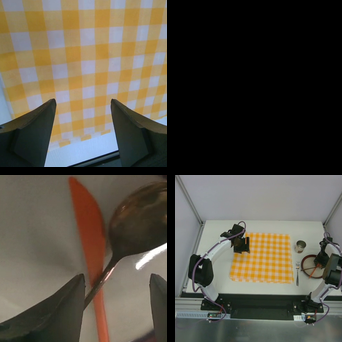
From the camera, how far is point (123,280)?
=> approx. 6.7 in
What's the 3D distance point (125,222) to point (94,208)?
=> approx. 0.7 in
How far off is point (84,193) from point (123,280)?
=> approx. 2.7 in
What is the depth separation between point (125,222) and point (49,278), the farther of the two?
=> approx. 1.4 in
From the camera's point of view, is point (84,193) or point (86,280) farther away?
=> point (86,280)
How far off is point (122,211) from whoever took this picture?
=> approx. 5.2 in
Give me the depth of point (94,208).
=> approx. 5.4 in
Find the real distance, not the image one, between point (49,278) and point (86,280).
=> approx. 1.0 in
